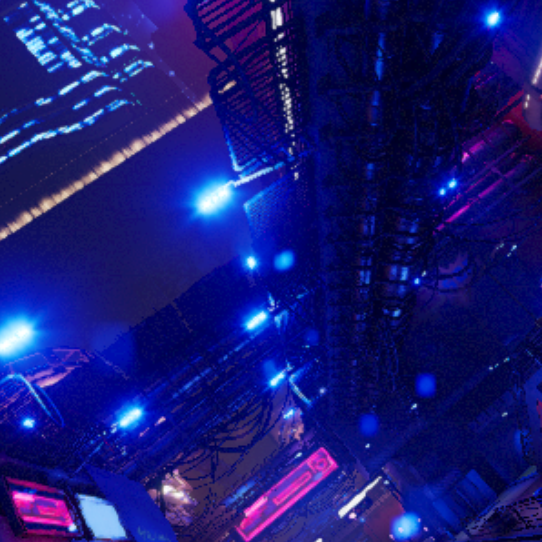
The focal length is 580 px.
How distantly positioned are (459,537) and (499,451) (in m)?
7.65

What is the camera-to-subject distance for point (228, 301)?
33.9 meters

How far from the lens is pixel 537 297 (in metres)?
44.8

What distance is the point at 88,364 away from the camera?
29.4 m

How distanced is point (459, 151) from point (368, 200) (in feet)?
11.5

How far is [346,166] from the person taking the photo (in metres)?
16.5

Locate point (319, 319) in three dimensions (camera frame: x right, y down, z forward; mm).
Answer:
(2260, 2371, 26350)

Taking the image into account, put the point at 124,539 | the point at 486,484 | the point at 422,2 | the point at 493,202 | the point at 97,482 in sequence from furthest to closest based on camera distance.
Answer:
the point at 486,484
the point at 493,202
the point at 97,482
the point at 124,539
the point at 422,2

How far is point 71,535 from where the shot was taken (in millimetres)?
16147

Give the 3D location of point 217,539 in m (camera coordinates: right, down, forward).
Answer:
(-4.97, 24.93, 51.01)

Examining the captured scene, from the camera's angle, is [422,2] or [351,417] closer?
[422,2]

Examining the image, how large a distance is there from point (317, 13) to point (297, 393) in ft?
68.3

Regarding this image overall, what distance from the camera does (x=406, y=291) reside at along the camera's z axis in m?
23.3

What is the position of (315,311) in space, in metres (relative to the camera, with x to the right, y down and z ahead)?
(1.95, 1.90, 24.52)

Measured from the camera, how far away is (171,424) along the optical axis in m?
32.9

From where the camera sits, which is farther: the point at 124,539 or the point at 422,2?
the point at 124,539

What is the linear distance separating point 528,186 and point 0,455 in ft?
122

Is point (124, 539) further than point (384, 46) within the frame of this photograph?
Yes

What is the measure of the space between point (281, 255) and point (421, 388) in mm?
29180

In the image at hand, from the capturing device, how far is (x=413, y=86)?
43.9 ft

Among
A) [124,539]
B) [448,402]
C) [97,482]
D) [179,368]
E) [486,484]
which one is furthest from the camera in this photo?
[448,402]

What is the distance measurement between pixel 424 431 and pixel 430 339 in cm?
755

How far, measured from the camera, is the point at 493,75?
33.1 meters
